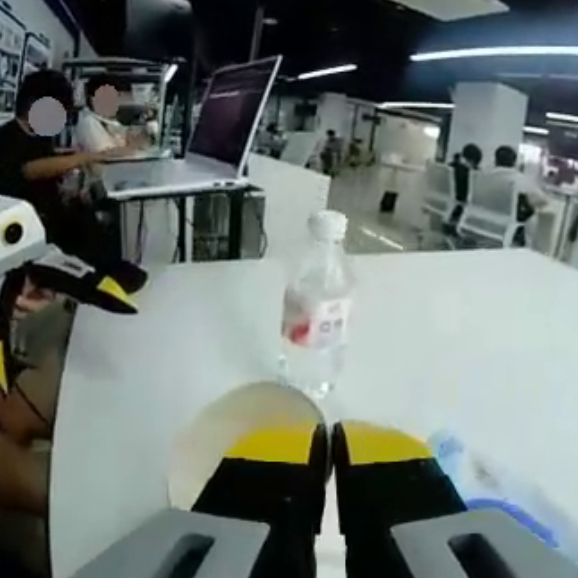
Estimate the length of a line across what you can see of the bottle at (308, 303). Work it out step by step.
Physical span ≈ 5.5 cm
Opposite edges: (285, 301), (349, 309)
Apparent span = √((349 - 285)² + (309 - 301)²) = 64 px
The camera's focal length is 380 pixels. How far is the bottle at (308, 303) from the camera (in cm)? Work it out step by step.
Depth = focal length × physical span / apparent span = 380 × 5.5 / 64 = 32.7 cm
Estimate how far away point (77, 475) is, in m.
0.206
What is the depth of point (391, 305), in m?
0.586
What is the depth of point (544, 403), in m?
0.360
